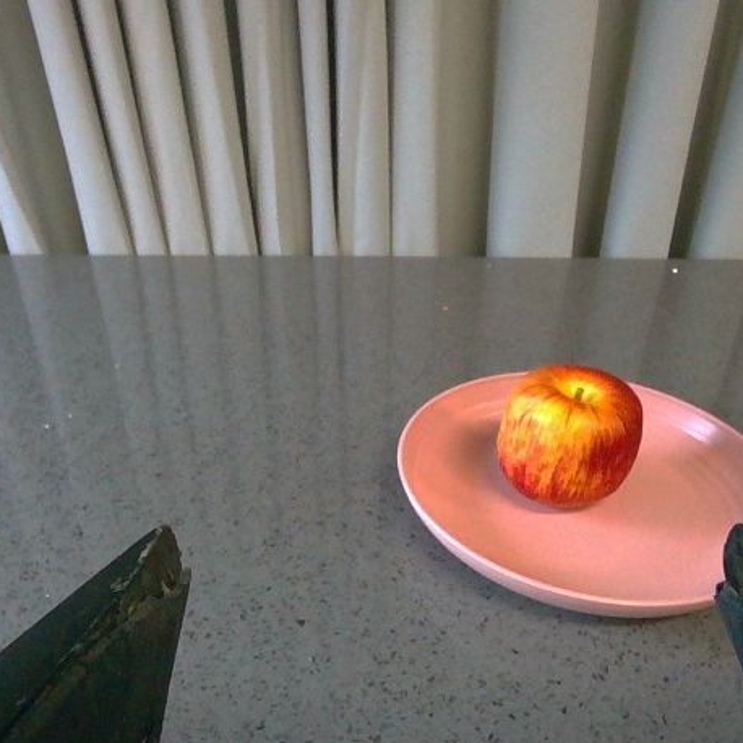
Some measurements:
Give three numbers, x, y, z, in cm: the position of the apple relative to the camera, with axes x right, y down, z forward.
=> (8.8, 1.0, 30.2)
